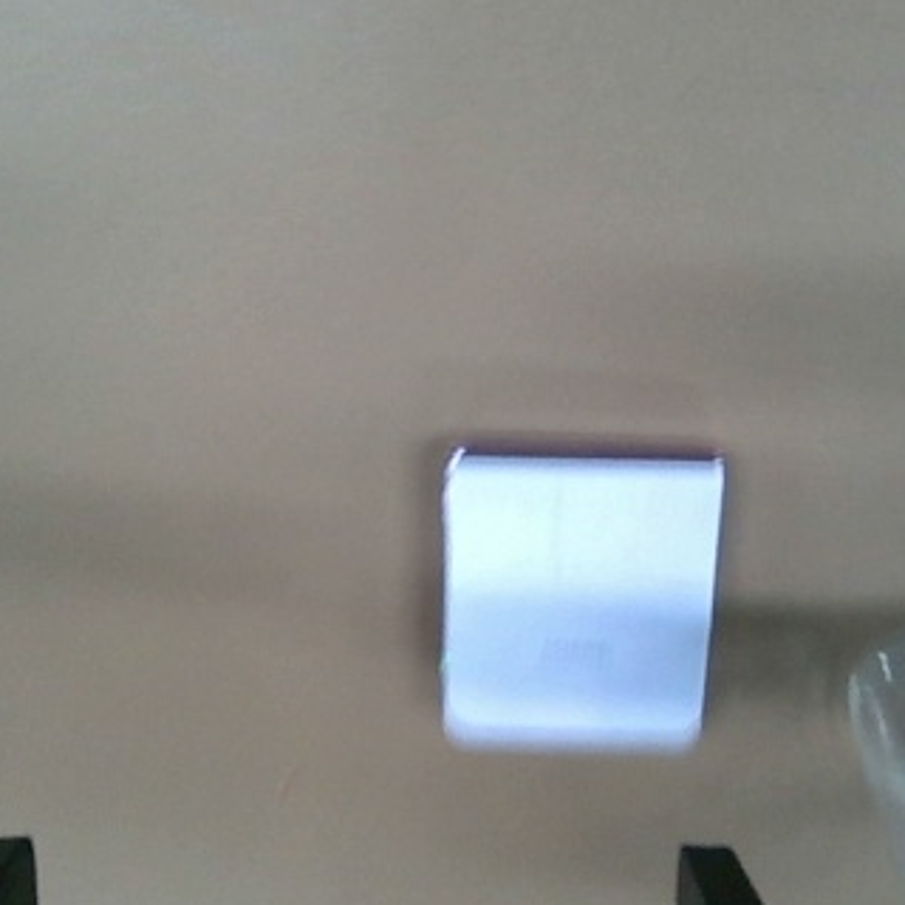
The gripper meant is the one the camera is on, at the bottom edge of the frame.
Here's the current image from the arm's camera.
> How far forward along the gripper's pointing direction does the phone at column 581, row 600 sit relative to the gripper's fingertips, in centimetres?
about 14.9 centimetres
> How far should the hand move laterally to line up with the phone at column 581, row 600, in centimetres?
5.2 centimetres right
